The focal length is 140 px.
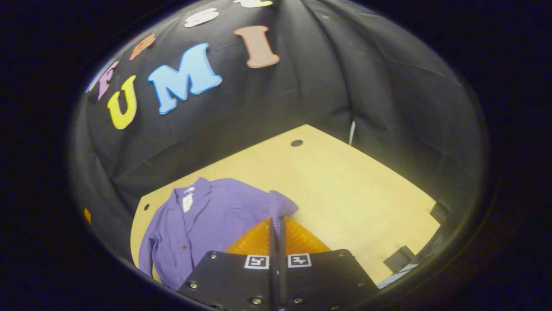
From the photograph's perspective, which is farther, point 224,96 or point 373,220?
point 224,96

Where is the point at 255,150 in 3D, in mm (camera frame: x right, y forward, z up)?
(-94, 605, 40)

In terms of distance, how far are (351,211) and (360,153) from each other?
9.28 inches

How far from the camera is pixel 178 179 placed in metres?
0.57

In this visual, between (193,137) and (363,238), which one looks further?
(193,137)

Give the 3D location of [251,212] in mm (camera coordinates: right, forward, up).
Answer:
(-63, 319, -151)

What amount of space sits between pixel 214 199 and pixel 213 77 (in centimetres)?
53.1

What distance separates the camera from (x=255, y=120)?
59.1cm

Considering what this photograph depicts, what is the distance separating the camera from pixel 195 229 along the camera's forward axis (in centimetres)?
29.4

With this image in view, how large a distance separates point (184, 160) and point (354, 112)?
0.90 metres

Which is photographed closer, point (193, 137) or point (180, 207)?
point (180, 207)

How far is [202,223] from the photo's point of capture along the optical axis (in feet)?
1.02

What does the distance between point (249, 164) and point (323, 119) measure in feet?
1.42

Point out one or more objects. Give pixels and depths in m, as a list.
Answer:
- wooden table (344,185): 0.323 m
- purple button-up garment (207,224): 0.302 m

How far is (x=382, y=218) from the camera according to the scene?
0.21 meters

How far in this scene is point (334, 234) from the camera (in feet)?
0.74

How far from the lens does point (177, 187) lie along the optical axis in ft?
1.68

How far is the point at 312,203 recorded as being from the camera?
310mm
